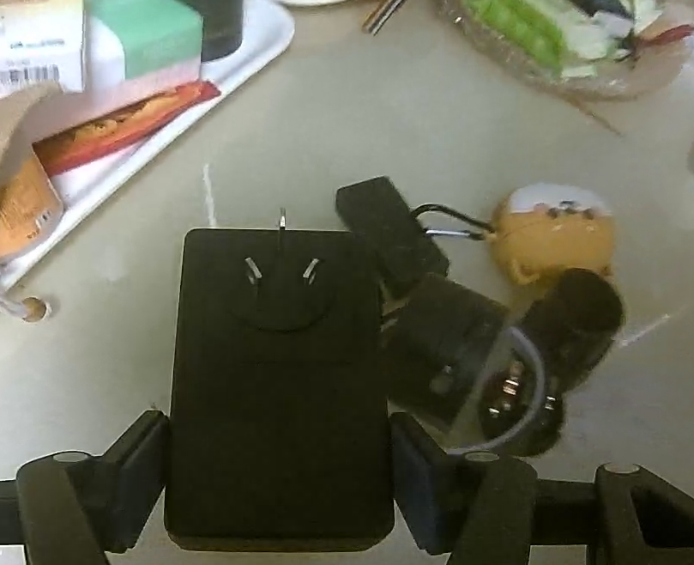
Depth ordering question: point (397, 132) in front of point (387, 301) relative to the camera?
A) No
B) Yes
Answer: A) No
is the camera less than 50 millimeters away from point (195, 535)
A) No
B) Yes
Answer: A) No
How far off is point (351, 341) from whoever took this picture?
A) 294 millimeters
B) 151 millimeters
Answer: B) 151 millimeters
checking depth order, point (397, 7) or point (166, 294) nearer the camera?
A) point (166, 294)
B) point (397, 7)
Answer: A) point (166, 294)
